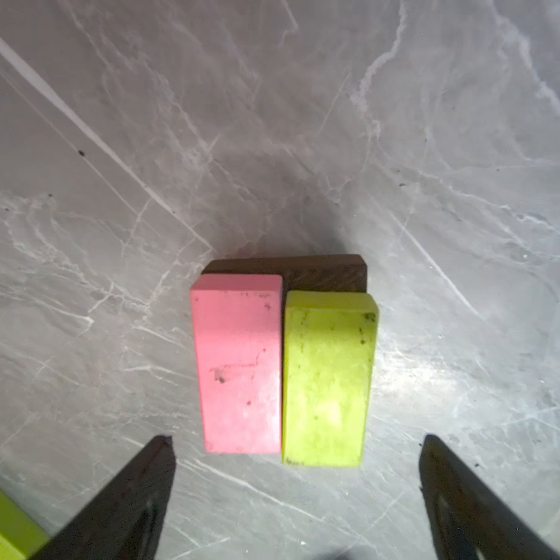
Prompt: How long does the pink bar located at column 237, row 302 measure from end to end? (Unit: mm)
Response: 63 millimetres

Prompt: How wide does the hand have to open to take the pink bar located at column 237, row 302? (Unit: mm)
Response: 28 millimetres

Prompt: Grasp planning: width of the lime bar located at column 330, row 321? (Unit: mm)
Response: 30 millimetres

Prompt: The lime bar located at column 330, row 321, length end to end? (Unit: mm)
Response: 62 millimetres

